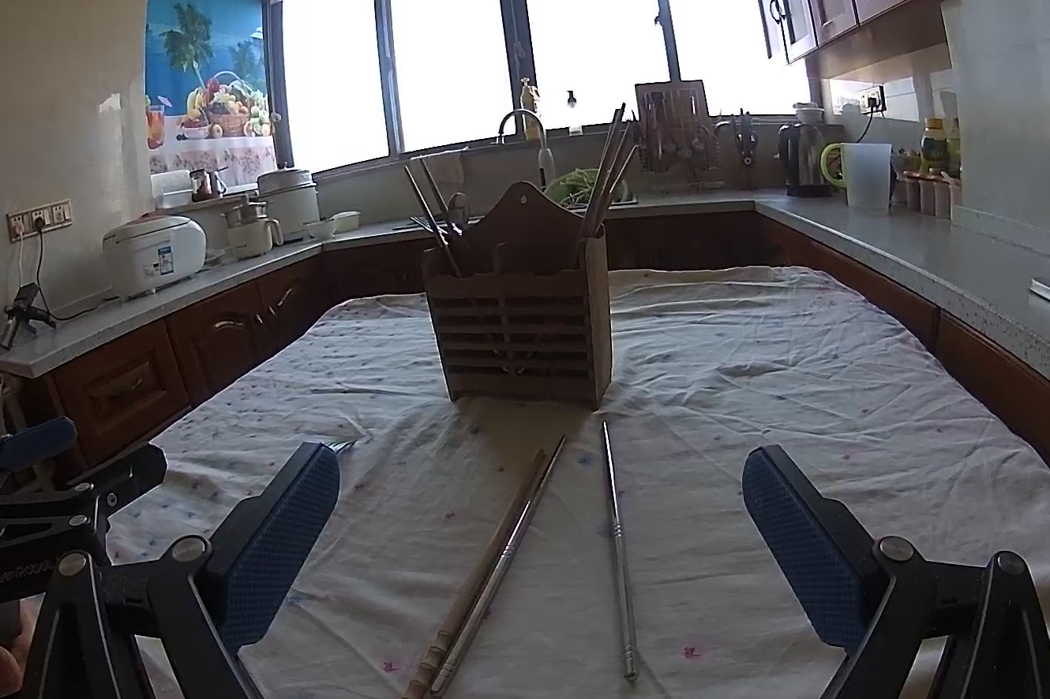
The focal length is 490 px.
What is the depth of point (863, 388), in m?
0.341
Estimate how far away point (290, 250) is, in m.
1.546
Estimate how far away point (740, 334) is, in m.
0.497
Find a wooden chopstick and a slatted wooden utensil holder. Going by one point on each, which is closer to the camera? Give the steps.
Wooden chopstick: pixel (477, 580), depth ≈ 22.6 cm
Slatted wooden utensil holder: pixel (525, 334), depth ≈ 40.1 cm
Depths: 22.6 < 40.1
Closer: wooden chopstick
